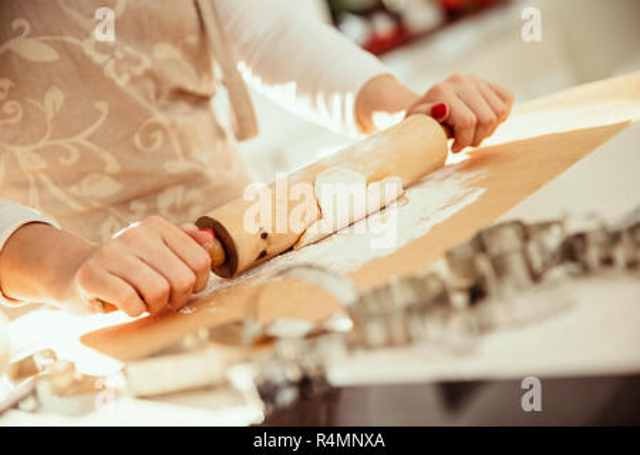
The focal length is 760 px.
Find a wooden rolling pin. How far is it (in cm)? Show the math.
Position in the image: (361, 158)
Opposite edges: (211, 252), (444, 130)
Size in the image = sqrt((444 - 211)^2 + (252 - 130)^2) = 263 px
Physical size: about 23.0 cm
Depth = focal length * physical size / size in the image = 760 * 23.0 / 263 = 66.5 cm
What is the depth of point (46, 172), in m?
0.75
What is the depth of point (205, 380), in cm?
44.8
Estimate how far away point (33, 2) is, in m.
0.70
